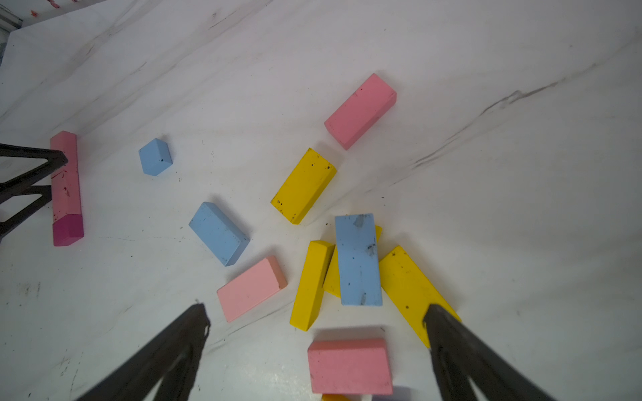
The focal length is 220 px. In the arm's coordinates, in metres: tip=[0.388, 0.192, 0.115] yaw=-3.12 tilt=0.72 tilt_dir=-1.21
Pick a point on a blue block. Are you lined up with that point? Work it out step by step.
Blue block: pixel (358, 260)
Going straight down, the gripper lands at: (342, 288)
Gap right in the image ~ 0.011 m
Gap up in the image ~ 0.020 m
Image right, in the arm's axes = (cos(yaw), sin(yaw)) = (cos(-3.12), sin(-3.12)) = (-1.000, -0.022)
Image up, in the arm's axes = (-sin(yaw), cos(yaw)) = (0.022, -1.000)
Move = gap right * image right + gap up * image up = 0.011 * (-1.000, -0.022) + 0.020 * (0.022, -1.000) = (-0.011, -0.020) m
Target = tip + move = (0.388, 0.192) + (-0.011, -0.020) = (0.377, 0.172) m
Length of the move = sqrt((-0.011)**2 + (-0.020)**2) = 0.023 m
Lined up (within 0.02 m)? 0.023 >= 0.02, so no
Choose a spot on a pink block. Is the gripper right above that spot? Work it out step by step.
Pink block: pixel (348, 364)
Going straight down, the gripper lands at: (342, 288)
Gap right in the image ~ 0.001 m
Gap up in the image ~ -0.053 m
Image right, in the arm's axes = (cos(yaw), sin(yaw)) = (cos(-3.12), sin(-3.12)) = (-1.000, -0.022)
Image up, in the arm's axes = (-sin(yaw), cos(yaw)) = (0.022, -1.000)
Move = gap right * image right + gap up * image up = 0.001 * (-1.000, -0.022) + (-0.053) * (0.022, -1.000) = (-0.002, 0.053) m
Target = tip + move = (0.388, 0.192) + (-0.002, 0.053) = (0.386, 0.245) m
Length of the move = sqrt((-0.002)**2 + 0.053**2) = 0.053 m
Lined up (within 0.02 m)? 0.053 >= 0.02, so no
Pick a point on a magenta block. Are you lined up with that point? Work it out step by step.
Magenta block: pixel (68, 231)
Going straight down, the gripper lands at: (342, 288)
Gap right in the image ~ -0.344 m
Gap up in the image ~ 0.042 m
Image right, in the arm's axes = (cos(yaw), sin(yaw)) = (cos(-3.12), sin(-3.12)) = (-1.000, -0.022)
Image up, in the arm's axes = (-sin(yaw), cos(yaw)) = (0.022, -1.000)
Move = gap right * image right + gap up * image up = -0.344 * (-1.000, -0.022) + 0.042 * (0.022, -1.000) = (0.345, -0.034) m
Target = tip + move = (0.388, 0.192) + (0.345, -0.034) = (0.733, 0.158) m
Length of the move = sqrt(0.345**2 + (-0.034)**2) = 0.347 m
Lined up (within 0.02 m)? 0.347 >= 0.02, so no
